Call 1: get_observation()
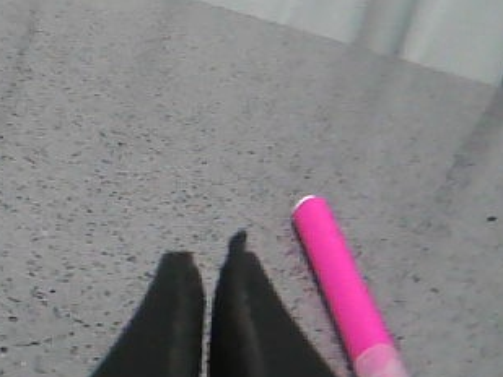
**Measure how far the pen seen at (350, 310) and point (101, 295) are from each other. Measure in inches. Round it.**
Straight line: 3 inches.

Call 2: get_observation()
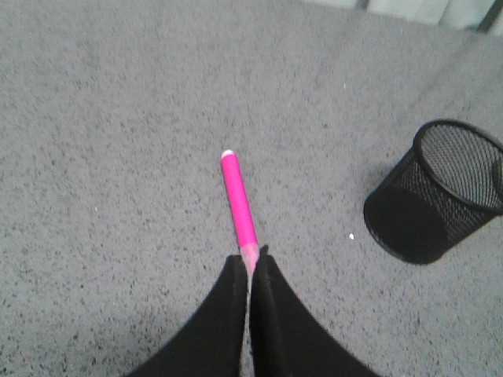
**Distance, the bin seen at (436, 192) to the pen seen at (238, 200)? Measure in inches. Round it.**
I'd say 6 inches.

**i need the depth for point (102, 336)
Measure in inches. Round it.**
About 10 inches from the camera.

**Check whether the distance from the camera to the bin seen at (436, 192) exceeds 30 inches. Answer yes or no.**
no

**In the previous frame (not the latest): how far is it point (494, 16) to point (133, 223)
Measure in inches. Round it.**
roughly 18 inches

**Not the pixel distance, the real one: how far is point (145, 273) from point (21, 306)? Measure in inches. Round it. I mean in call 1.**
~2 inches

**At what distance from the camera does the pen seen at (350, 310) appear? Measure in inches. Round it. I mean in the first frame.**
Its depth is about 12 inches.

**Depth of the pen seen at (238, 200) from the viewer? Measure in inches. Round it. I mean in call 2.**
It's roughly 13 inches from the lens.

